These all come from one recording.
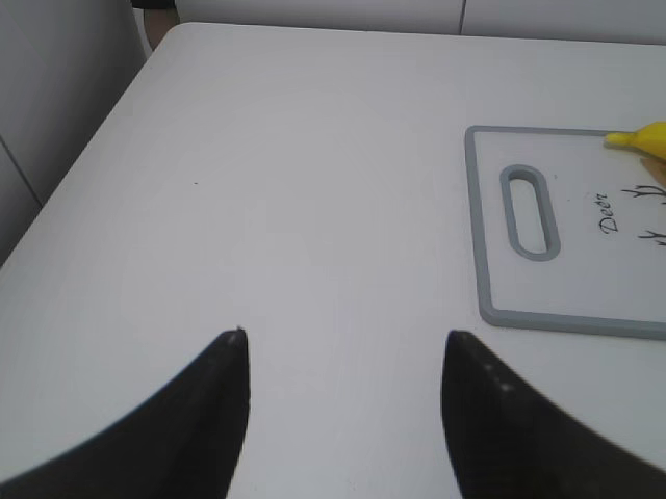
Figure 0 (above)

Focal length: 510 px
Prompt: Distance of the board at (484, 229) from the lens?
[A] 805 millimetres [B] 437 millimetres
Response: [B]

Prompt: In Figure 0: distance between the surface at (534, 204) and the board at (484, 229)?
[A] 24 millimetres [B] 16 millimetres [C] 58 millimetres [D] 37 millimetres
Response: [C]

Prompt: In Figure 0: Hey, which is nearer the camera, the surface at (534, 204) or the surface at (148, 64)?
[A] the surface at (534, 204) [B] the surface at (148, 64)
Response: [A]

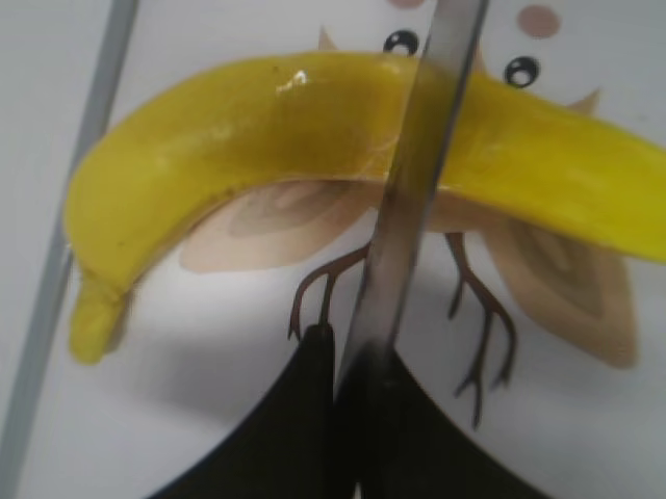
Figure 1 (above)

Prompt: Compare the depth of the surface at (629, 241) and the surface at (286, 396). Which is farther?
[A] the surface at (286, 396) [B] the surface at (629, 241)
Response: [B]

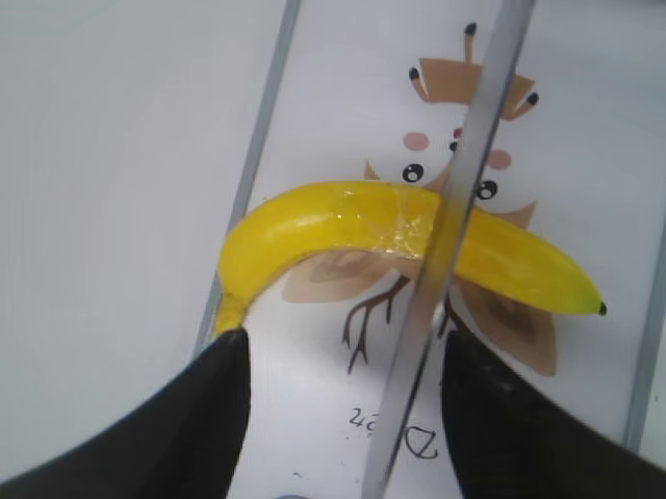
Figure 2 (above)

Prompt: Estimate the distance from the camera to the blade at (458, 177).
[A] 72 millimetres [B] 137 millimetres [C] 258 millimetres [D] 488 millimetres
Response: [C]

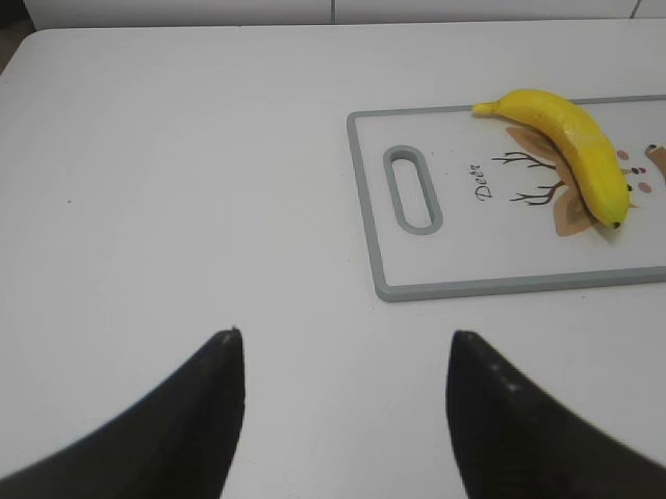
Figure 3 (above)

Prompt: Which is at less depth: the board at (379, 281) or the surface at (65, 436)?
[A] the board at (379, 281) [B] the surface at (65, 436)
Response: [B]

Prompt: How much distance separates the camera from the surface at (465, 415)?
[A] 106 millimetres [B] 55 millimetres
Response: [A]

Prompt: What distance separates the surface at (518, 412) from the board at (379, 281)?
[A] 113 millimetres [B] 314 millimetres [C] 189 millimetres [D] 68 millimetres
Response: [B]

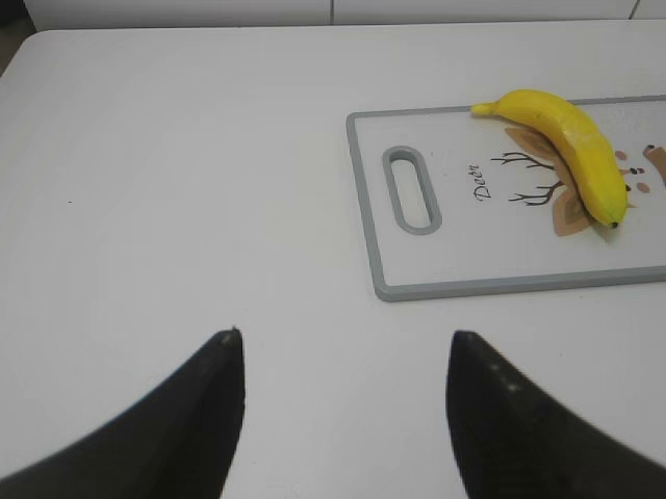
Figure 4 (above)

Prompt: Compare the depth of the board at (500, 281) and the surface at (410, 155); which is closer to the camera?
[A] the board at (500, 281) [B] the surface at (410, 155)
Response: [A]

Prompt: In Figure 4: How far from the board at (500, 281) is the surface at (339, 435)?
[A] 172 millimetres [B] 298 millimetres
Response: [A]

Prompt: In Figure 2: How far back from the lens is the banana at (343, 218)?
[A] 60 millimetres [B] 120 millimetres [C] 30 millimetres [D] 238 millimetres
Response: [D]

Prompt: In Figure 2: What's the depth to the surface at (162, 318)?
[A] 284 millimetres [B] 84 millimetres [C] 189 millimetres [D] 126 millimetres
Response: [A]

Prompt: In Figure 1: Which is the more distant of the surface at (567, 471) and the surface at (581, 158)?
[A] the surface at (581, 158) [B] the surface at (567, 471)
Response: [B]

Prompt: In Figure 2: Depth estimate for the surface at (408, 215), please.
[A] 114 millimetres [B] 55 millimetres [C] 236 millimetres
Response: [C]

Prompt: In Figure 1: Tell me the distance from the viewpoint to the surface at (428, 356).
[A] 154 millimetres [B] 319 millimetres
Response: [A]

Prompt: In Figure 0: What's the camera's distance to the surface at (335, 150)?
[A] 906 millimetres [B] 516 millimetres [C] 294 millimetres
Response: [B]

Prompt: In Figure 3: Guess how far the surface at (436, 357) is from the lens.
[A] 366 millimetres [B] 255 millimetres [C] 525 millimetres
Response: [A]

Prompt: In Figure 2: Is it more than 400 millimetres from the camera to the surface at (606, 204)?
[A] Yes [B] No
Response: [B]

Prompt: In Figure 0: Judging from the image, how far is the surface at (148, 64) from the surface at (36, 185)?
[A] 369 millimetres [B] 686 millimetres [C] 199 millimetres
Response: [C]

